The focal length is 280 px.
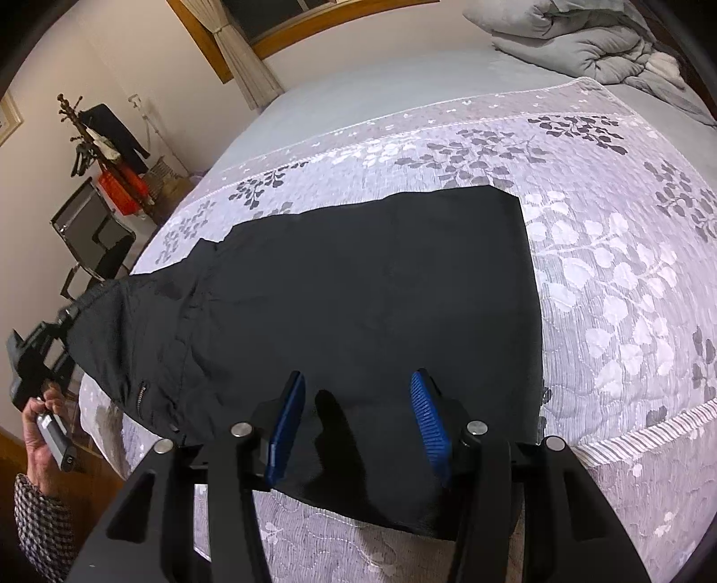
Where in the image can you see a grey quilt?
[582,40]

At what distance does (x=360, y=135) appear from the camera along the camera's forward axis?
0.48 metres

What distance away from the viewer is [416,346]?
0.497 feet

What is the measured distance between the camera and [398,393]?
14.2 cm

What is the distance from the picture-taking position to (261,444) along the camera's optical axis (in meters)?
0.07

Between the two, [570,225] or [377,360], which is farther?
[570,225]

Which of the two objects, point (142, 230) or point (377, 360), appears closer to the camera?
point (377, 360)

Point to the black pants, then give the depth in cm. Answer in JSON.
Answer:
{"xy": [358, 305], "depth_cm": 18.0}

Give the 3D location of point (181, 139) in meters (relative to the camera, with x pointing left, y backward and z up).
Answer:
(1.728, -1.901, 1.625)

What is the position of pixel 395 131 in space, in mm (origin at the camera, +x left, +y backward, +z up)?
(-70, -428, 319)

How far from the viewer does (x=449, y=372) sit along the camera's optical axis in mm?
137

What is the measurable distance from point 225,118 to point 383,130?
2.21 m

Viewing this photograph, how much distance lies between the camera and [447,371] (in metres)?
0.14

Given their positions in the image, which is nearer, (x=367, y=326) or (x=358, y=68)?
(x=367, y=326)

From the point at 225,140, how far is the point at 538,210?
2666mm

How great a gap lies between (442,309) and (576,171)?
0.26 meters

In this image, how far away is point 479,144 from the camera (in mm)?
308

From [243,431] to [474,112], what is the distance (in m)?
0.56

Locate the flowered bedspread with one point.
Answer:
[628,292]

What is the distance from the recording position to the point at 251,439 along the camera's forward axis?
0.07 m
